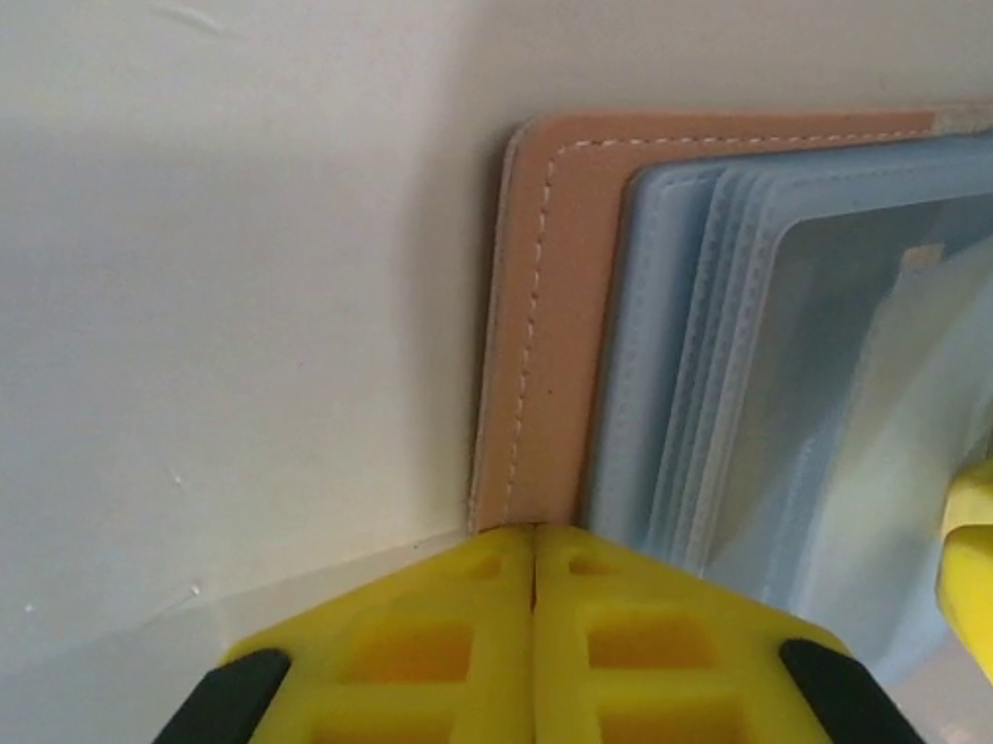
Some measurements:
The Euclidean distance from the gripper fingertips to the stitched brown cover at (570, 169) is 0.050 m.
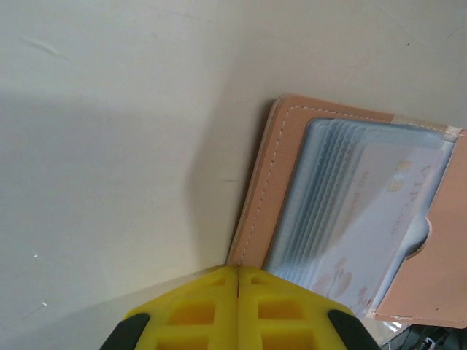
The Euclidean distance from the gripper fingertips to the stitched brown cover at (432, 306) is 0.128 m.
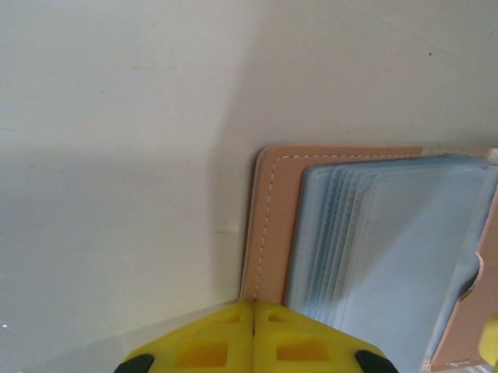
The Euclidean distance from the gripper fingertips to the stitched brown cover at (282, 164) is 0.046 m.
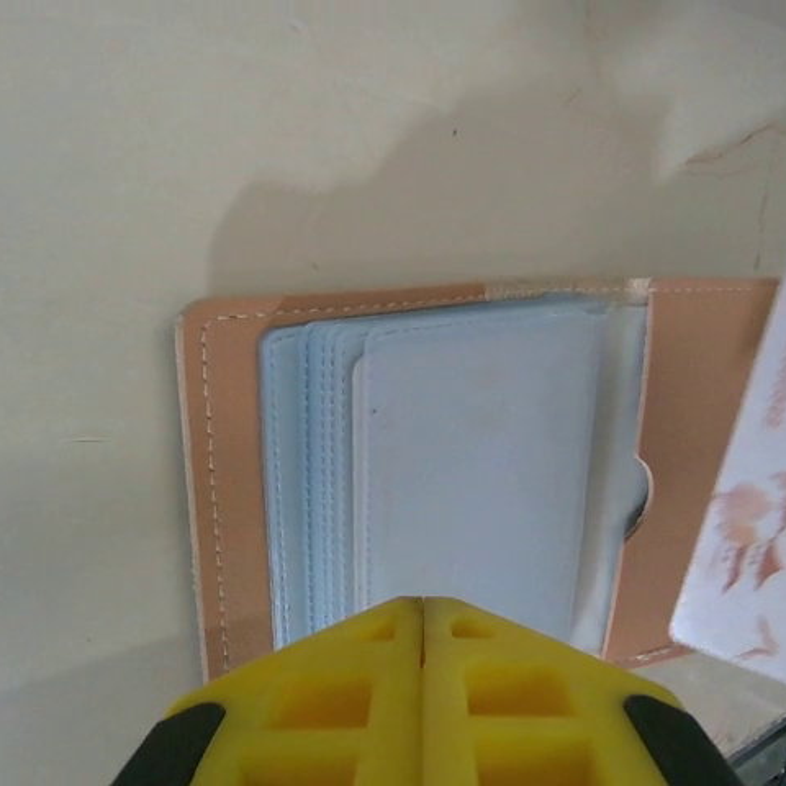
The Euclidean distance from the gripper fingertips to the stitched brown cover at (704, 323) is 0.100 m.
